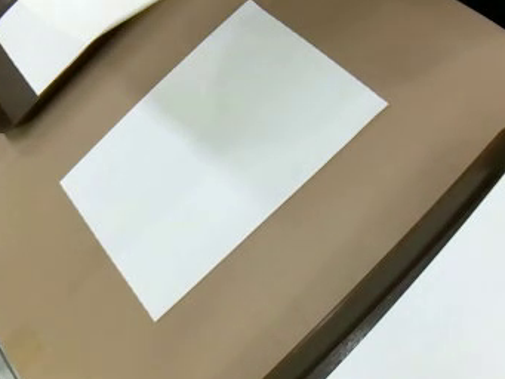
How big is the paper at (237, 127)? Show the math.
Actual span ≈ 29.4 cm
Edge pixels: (106, 251), (319, 51)
Span in pixels = √((319 - 106)² + (251 - 51)²) = 292 px
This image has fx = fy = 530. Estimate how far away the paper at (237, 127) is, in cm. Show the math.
Depth = focal length × actual span / span in pixels = 530 × 29.4 / 292 = 53.4 cm
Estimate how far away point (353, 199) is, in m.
0.457
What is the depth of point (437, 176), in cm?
43.7
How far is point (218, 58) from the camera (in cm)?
54.5
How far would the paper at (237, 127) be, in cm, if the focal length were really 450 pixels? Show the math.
Depth = focal length × actual span / span in pixels = 450 × 29.4 / 292 = 45.3 cm
